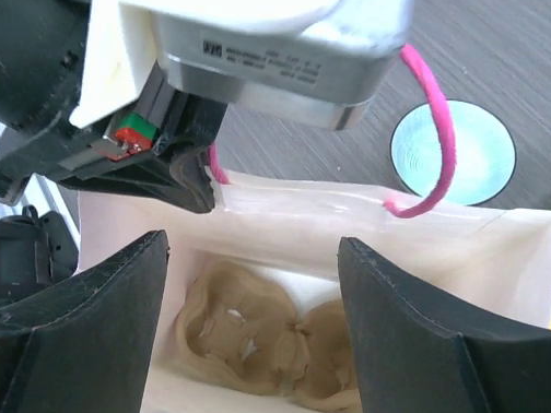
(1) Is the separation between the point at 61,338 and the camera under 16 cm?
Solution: yes
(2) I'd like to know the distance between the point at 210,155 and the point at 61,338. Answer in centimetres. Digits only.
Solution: 11.9
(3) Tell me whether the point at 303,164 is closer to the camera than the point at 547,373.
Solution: no
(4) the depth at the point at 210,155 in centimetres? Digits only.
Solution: 18.1
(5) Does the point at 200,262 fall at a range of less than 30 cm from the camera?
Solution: no
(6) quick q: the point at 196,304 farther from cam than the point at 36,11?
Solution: yes
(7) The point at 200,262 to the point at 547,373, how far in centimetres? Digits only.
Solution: 34.6
